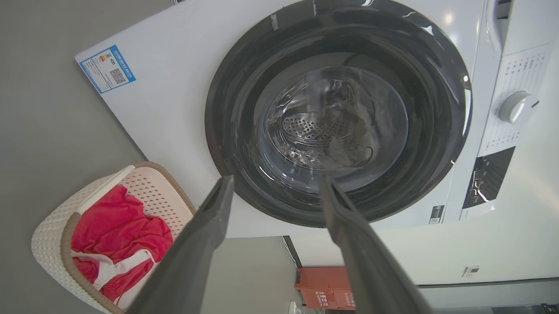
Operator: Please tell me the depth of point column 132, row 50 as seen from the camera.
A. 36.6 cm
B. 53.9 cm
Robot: A.
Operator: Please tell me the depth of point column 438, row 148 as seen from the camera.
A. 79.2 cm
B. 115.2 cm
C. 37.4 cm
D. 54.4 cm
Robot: C.
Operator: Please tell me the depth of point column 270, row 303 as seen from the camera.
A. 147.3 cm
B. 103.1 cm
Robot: B.
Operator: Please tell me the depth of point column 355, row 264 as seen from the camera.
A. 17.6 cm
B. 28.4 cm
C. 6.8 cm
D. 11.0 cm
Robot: C.
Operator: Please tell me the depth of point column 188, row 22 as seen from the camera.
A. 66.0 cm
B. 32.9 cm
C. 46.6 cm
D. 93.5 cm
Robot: B.
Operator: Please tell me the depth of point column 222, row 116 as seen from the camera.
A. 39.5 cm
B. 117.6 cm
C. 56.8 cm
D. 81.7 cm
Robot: A.
